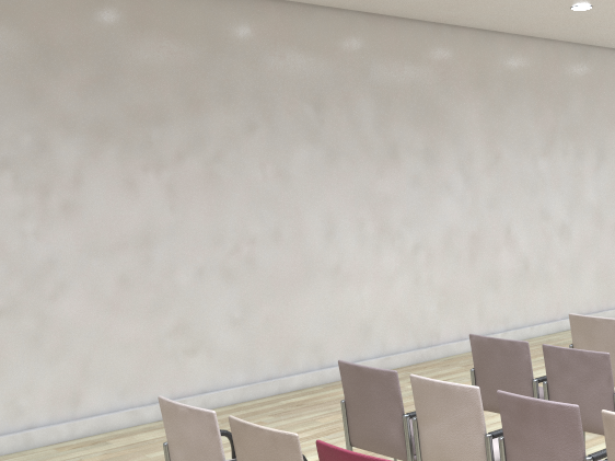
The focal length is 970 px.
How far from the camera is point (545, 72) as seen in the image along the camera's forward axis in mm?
11565

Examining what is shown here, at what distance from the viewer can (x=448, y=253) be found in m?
10.4

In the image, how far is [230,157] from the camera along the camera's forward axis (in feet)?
27.2

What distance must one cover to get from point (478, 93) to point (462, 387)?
629 cm

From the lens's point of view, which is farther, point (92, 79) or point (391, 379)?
point (92, 79)

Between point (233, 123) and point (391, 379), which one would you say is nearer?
point (391, 379)

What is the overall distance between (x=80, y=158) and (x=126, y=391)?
186 cm

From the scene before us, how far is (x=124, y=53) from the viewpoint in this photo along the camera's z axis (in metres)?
7.50

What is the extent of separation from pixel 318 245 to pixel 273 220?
2.04 feet

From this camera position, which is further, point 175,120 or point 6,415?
point 175,120

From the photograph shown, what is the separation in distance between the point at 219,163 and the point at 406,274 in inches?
104

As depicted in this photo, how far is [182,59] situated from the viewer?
7889 millimetres

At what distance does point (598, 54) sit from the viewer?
12374 mm

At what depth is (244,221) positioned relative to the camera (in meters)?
8.41

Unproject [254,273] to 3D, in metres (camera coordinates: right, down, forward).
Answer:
(-0.47, 0.37, 8.51)

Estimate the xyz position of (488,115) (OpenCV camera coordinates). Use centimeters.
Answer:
(201, -128, 1080)

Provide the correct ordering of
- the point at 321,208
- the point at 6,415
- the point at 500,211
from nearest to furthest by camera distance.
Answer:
the point at 6,415, the point at 321,208, the point at 500,211

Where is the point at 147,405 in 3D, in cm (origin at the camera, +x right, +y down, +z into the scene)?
(-128, 139, 775)

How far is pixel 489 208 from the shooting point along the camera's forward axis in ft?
35.6

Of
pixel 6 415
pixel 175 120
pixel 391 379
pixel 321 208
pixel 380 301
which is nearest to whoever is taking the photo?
pixel 391 379

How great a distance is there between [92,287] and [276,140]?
7.28 feet

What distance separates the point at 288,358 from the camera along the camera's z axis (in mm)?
8821

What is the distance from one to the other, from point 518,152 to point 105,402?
19.3ft
